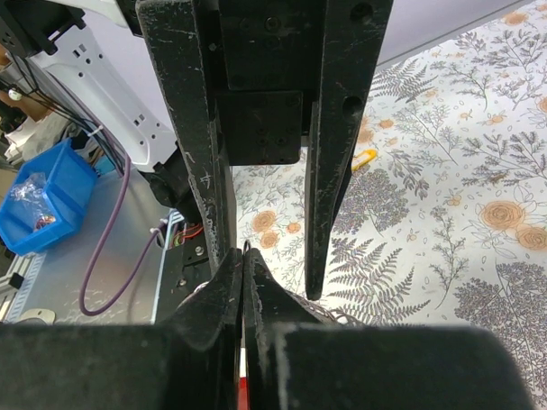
does the camera sit more than 30 cm from pixel x=332, y=23
True or false?
false
What's the depth of pixel x=296, y=245 in this frame? A rough figure will do. Reply in plain English.
From where the picture was taken, pixel x=296, y=245 is about 53 cm away.
What's the distance from my viewpoint to pixel x=2, y=297? A rough figure will do. Reply in plain English.
Pixel x=2, y=297 lies at roughly 77 cm from the camera.
How much is the distance from pixel x=332, y=23 to pixel x=502, y=177? A rough figure will do. Reply in plain English.
Pixel x=332, y=23 and pixel x=502, y=177 are 42 cm apart.
